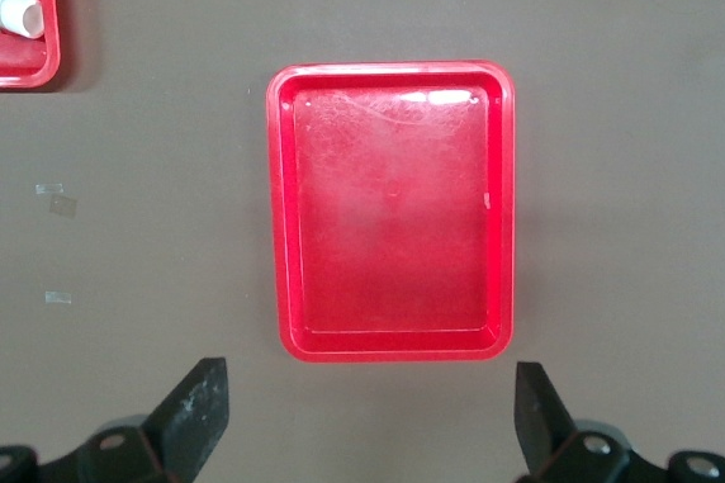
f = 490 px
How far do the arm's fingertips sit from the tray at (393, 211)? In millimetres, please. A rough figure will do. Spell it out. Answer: four hundred six millimetres
